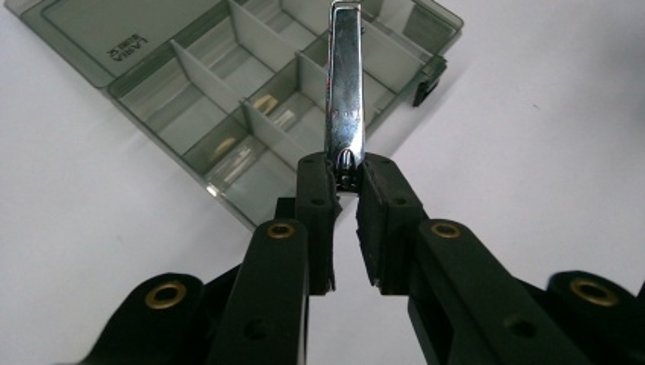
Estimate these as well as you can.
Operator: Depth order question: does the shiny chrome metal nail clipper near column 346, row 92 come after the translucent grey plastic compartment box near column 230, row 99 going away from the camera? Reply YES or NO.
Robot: NO.
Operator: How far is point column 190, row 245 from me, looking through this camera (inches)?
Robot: Looks like 7.9 inches.
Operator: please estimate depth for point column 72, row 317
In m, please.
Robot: Approximately 0.183 meters.
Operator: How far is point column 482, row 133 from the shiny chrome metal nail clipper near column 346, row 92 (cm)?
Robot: Estimated: 19.1 centimeters.
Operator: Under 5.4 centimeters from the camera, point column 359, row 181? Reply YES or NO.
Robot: NO.
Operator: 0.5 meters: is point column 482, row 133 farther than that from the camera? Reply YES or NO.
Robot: NO.
